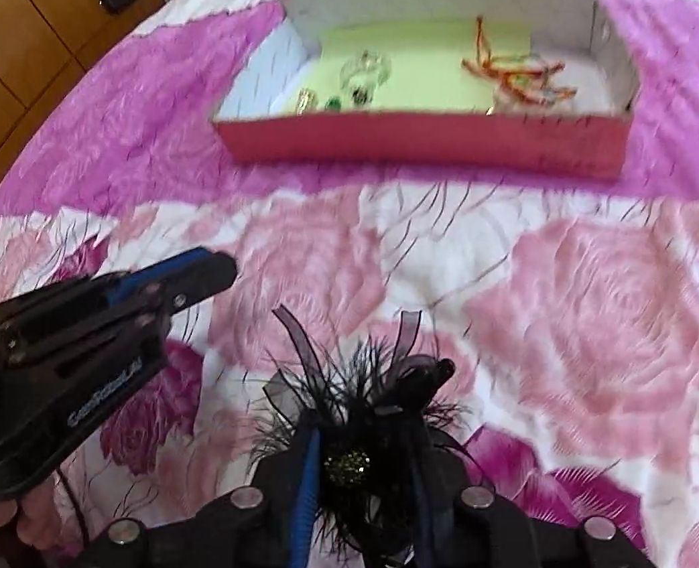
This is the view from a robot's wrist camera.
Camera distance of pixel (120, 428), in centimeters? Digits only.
20.5

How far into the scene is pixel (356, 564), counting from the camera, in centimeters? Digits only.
14.8

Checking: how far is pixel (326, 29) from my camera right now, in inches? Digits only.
13.3

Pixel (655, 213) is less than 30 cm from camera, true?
yes

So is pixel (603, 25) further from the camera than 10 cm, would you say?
yes

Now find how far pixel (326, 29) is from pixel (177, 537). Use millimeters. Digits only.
400

